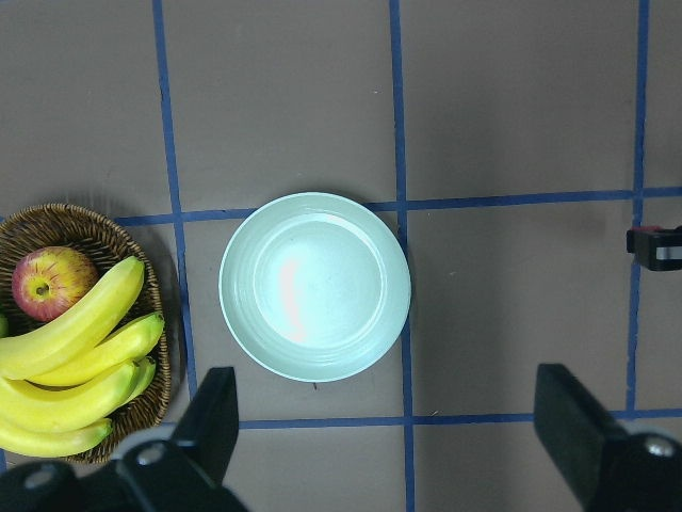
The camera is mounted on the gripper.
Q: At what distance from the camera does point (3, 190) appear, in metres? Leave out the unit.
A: 0.537
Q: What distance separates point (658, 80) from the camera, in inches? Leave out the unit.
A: 19.3
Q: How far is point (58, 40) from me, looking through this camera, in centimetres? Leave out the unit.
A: 51.4
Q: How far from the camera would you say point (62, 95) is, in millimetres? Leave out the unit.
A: 521
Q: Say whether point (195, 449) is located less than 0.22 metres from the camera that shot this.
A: Yes
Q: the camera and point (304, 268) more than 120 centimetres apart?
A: No
